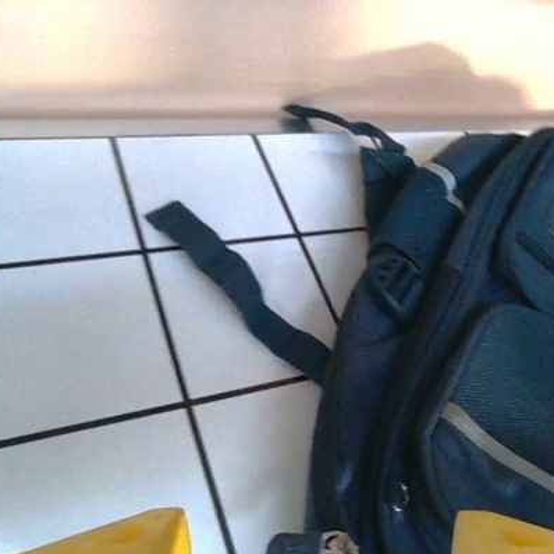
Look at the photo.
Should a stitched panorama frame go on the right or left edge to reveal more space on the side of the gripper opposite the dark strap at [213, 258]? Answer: right
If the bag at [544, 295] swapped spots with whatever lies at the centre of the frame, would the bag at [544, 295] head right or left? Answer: left
